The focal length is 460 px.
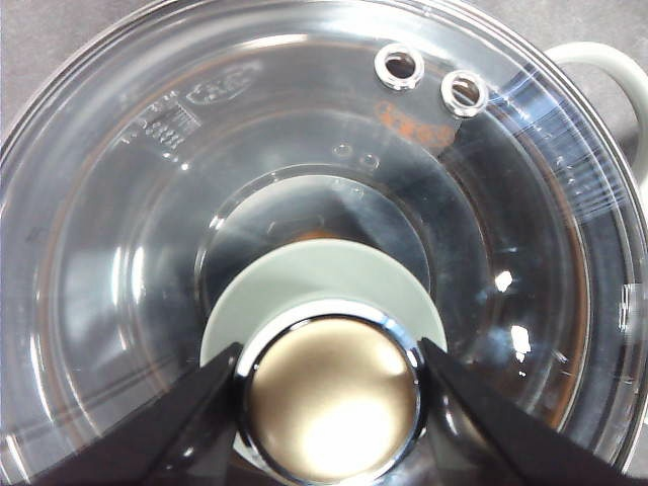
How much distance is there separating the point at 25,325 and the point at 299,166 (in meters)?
0.143

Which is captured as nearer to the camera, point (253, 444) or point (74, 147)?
point (253, 444)

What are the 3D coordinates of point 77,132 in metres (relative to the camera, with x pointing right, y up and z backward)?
(-0.088, 0.037, -0.156)

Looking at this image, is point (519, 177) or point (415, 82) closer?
point (415, 82)

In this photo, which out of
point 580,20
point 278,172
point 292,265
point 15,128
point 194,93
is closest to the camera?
point 292,265

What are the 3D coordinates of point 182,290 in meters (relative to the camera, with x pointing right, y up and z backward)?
(-0.082, -0.025, -0.245)

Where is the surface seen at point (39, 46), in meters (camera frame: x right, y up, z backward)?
(-0.182, 0.120, -0.282)

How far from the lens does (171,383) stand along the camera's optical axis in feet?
0.778

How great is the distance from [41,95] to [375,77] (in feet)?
0.368

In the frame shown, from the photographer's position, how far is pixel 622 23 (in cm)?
30.4

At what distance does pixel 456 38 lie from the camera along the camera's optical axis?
153 mm

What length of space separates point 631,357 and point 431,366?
0.108 m

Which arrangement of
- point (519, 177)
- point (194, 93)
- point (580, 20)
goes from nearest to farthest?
point (194, 93) → point (519, 177) → point (580, 20)

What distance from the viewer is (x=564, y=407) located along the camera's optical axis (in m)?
0.189

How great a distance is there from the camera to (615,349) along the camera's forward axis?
0.176m

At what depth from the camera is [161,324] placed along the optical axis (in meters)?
0.236

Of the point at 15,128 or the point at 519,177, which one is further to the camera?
the point at 519,177

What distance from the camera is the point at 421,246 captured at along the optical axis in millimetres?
264

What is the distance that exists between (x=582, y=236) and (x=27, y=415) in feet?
0.711

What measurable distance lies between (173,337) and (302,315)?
16.3cm

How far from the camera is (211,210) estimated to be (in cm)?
24.3

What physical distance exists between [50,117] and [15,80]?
7.10 inches

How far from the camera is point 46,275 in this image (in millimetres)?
170
